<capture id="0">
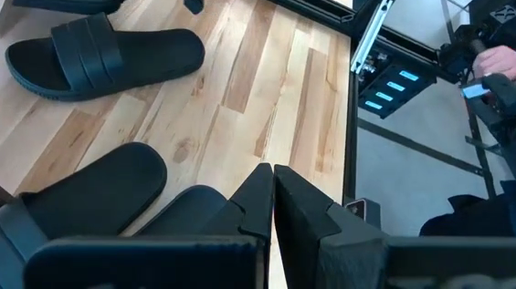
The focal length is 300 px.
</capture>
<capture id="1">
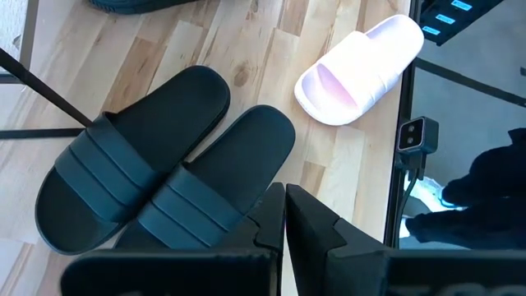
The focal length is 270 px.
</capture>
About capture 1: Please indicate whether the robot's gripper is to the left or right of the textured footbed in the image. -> right
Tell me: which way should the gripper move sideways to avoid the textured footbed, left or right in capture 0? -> right
